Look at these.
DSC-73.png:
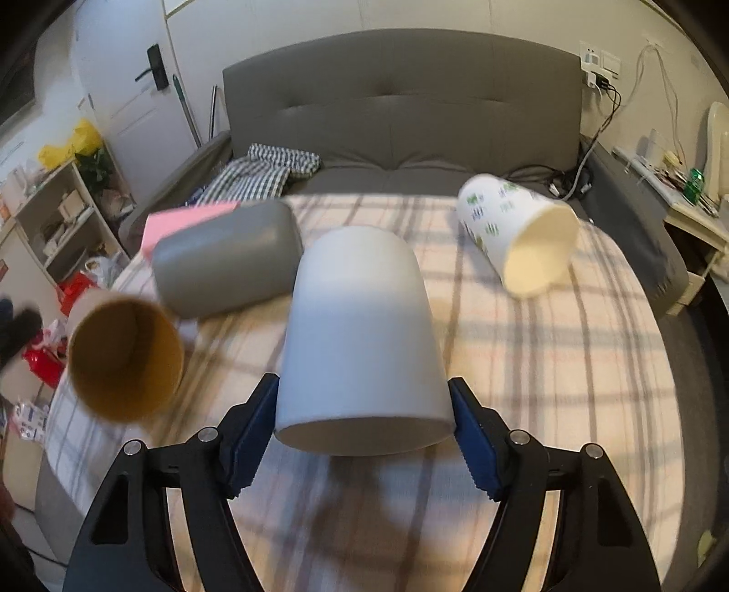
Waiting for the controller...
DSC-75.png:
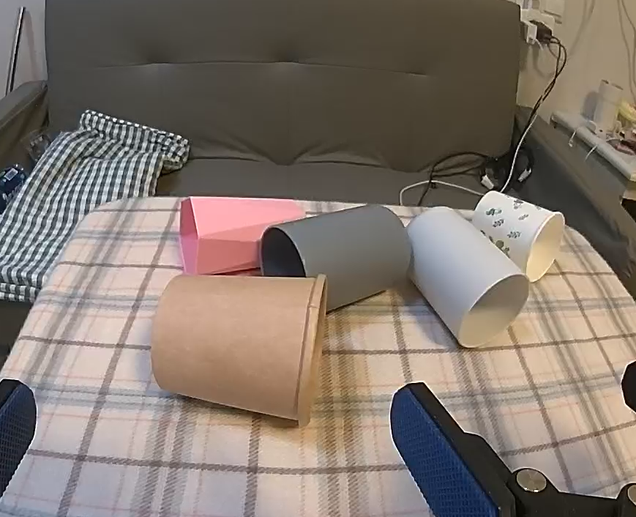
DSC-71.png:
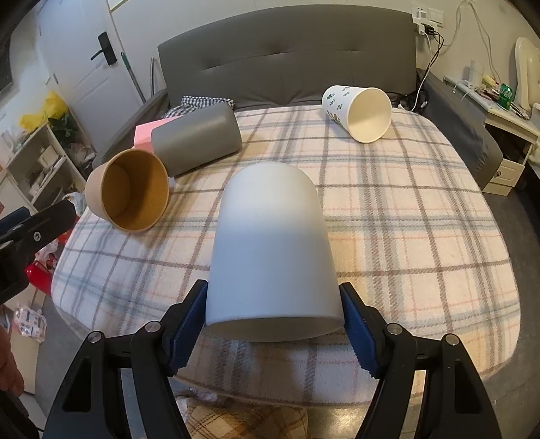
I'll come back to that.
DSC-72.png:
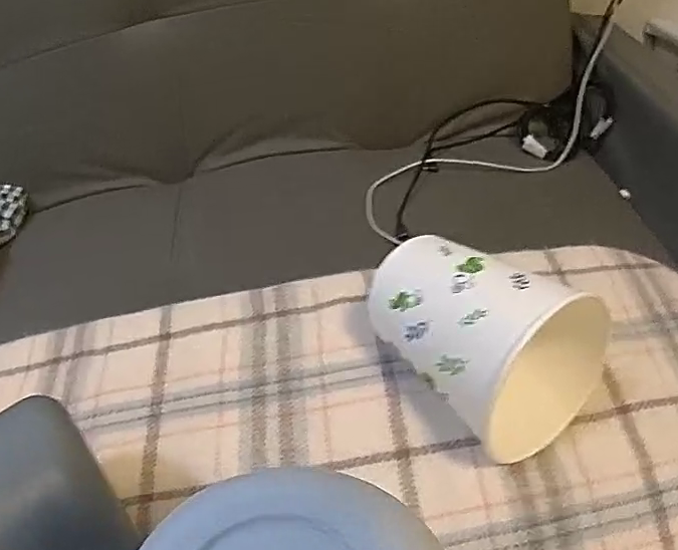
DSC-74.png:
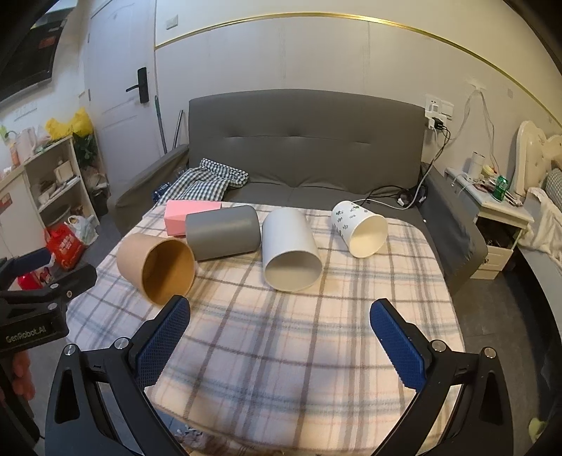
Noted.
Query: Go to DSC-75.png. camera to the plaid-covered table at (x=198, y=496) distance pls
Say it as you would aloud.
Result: twenty-one centimetres
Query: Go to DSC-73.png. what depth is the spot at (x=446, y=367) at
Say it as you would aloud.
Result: fifteen centimetres
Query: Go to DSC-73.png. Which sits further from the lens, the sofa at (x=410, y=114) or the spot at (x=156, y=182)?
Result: the spot at (x=156, y=182)
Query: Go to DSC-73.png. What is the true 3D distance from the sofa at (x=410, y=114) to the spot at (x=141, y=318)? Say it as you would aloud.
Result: seventy-eight centimetres
